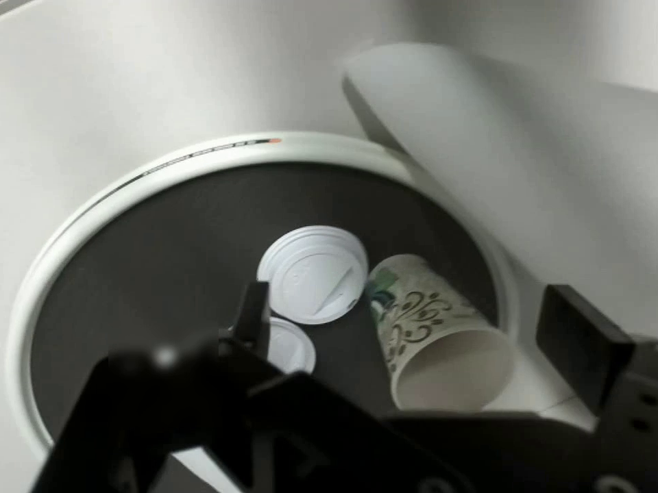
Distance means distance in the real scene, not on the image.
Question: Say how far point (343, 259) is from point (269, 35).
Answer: 6.8 inches.

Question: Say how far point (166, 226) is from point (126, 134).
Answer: 2.8 inches.

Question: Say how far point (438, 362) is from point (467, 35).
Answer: 9.0 inches.

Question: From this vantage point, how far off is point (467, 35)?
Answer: 14.1 inches.

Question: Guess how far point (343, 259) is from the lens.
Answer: 15.6 inches.

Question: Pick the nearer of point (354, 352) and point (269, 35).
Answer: Point (269, 35).

